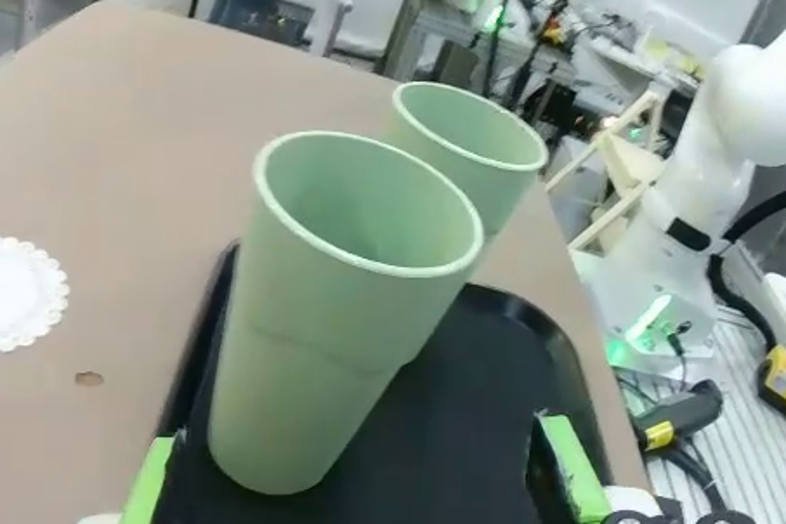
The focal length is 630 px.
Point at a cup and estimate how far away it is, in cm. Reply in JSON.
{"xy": [327, 250], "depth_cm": 18.9}
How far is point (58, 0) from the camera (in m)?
2.750
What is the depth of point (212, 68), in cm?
66.3
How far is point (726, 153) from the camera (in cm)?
64.1
